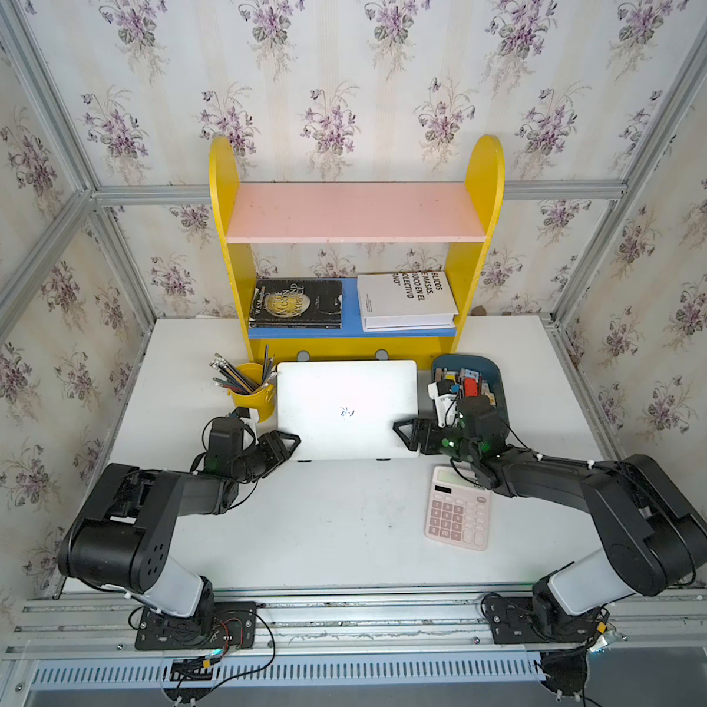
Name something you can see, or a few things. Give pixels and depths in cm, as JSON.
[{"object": "aluminium frame rail", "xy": [65, 637], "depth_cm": 73.7}, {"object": "black book", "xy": [317, 304], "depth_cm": 103.6}]
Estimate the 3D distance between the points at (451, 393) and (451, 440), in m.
0.093
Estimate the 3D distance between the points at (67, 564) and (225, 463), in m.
0.310
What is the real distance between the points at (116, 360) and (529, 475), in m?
0.982
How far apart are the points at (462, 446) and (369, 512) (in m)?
0.245
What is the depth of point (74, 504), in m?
0.918
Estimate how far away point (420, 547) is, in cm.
83.9
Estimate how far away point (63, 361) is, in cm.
89.7
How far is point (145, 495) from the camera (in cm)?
52.0
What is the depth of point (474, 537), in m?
0.830
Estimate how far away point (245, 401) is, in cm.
96.4
